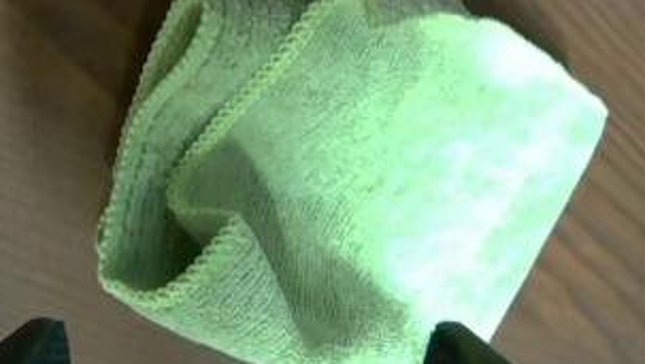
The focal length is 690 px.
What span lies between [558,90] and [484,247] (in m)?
0.056

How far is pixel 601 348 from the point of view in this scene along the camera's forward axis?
1.161 feet

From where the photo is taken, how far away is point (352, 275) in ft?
0.698

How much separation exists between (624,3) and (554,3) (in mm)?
42

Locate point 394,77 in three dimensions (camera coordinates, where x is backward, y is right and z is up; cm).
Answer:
(-18.0, 1.8, 2.7)

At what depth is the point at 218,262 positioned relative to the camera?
0.518 ft

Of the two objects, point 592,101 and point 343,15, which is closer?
point 343,15

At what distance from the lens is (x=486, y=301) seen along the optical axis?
24.7 cm

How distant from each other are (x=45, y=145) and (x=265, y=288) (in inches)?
2.71

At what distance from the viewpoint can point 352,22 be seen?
161mm

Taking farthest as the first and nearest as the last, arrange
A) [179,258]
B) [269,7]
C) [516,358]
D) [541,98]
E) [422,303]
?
[516,358] → [422,303] → [541,98] → [179,258] → [269,7]

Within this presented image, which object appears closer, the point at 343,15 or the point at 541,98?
the point at 343,15

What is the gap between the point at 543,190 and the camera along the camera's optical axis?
235 mm

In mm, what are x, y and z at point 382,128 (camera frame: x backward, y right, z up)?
(-191, 16, 15)

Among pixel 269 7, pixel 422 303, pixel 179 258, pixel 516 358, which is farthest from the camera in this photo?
pixel 516 358

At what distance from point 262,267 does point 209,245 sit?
0.015m

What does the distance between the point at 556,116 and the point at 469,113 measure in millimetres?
35

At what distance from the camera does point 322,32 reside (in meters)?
0.160

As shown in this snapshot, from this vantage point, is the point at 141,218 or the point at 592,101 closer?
the point at 141,218

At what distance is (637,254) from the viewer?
13.66 inches

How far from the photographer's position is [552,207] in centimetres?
24.2

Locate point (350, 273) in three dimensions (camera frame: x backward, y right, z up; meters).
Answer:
(-0.212, 0.007, -0.027)

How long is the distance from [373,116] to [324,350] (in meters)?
0.063
